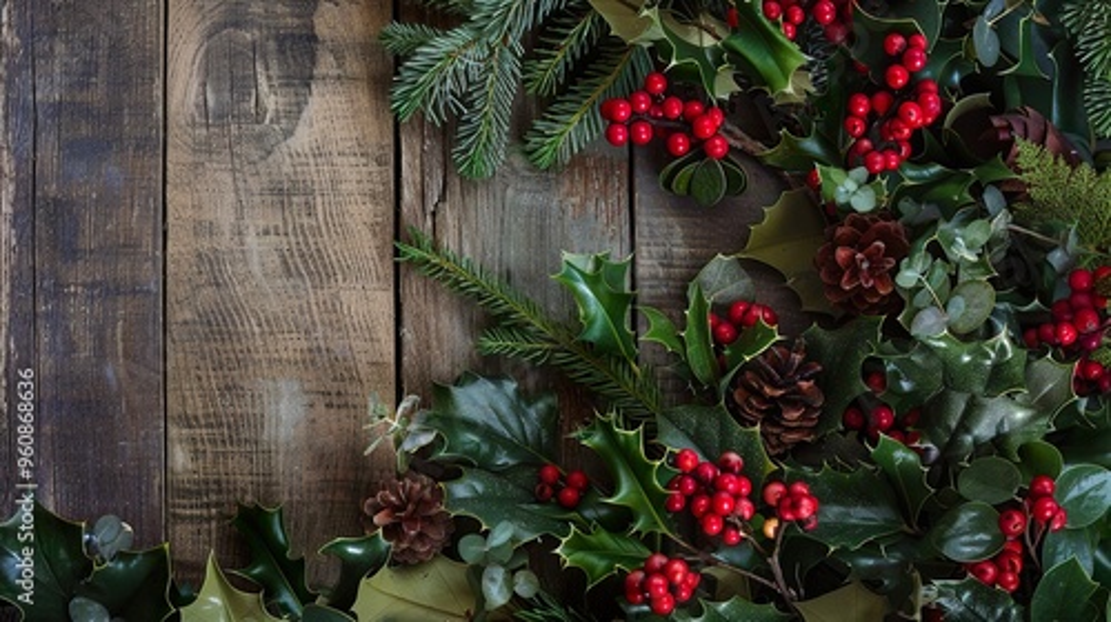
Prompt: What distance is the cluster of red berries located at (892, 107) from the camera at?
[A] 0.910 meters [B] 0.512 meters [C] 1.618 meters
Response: A

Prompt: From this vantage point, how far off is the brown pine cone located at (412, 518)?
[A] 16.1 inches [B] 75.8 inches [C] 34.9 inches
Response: C

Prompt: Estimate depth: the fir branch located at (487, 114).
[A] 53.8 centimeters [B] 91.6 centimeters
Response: B

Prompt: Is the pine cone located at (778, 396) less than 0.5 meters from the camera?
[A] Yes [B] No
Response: B

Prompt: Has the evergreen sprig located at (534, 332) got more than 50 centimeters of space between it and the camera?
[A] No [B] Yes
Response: B

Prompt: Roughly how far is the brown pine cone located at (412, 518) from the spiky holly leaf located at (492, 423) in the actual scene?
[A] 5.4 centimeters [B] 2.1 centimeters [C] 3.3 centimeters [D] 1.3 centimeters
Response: A

